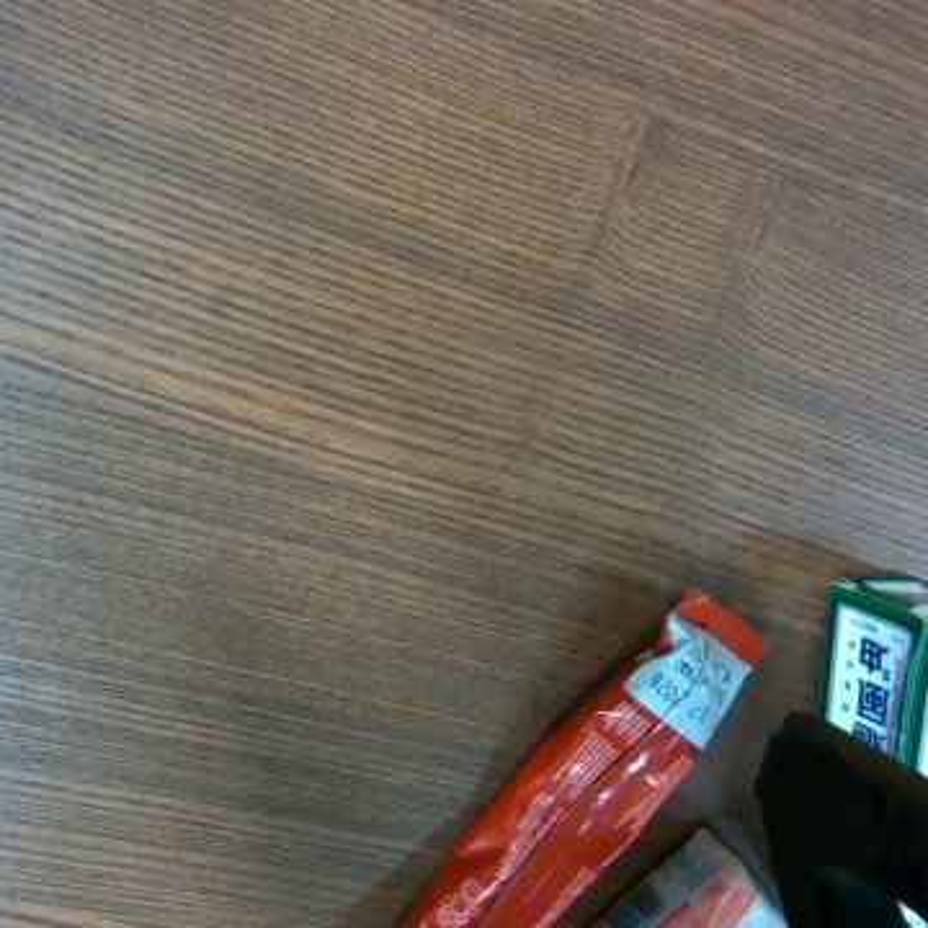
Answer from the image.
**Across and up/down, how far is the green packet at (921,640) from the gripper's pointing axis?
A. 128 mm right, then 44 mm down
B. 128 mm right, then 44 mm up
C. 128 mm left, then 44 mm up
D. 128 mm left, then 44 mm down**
A

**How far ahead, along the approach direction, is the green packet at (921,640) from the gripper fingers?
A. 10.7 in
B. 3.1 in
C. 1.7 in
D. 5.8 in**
B

